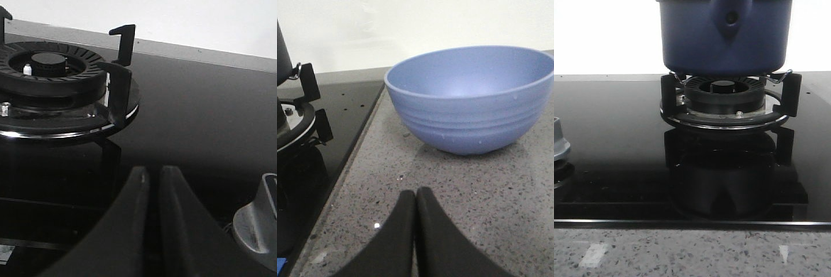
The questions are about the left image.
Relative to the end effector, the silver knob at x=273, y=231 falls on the right.
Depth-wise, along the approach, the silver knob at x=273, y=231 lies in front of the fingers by 3.8 centimetres.
